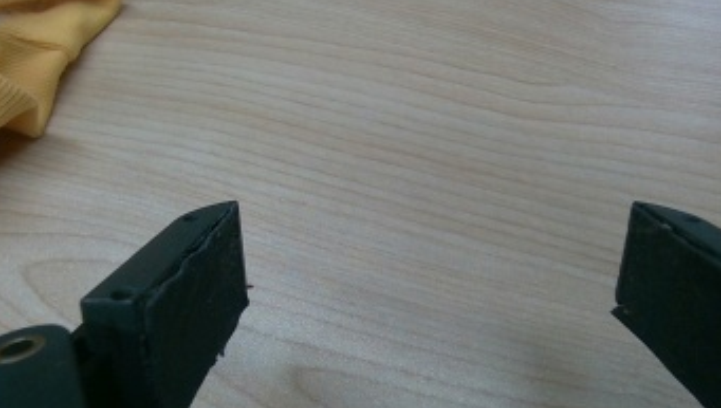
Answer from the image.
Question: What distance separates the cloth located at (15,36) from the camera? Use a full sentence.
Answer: The range from the camera to the cloth located at (15,36) is 6.9 inches.

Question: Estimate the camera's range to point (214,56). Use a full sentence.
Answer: Point (214,56) appears at a camera distance of 7.5 inches.

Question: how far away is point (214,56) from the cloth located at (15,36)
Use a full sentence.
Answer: The actual distance between the cloth located at (15,36) and point (214,56) is close to 2.7 inches.

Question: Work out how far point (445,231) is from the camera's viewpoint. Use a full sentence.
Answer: The distance between the camera and point (445,231) comes out to 5.5 inches.

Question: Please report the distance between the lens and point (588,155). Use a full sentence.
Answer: From the lens, point (588,155) is about 5.9 inches away.

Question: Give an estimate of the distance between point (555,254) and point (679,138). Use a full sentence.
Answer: The direct distance between point (555,254) and point (679,138) works out to 2.7 inches.

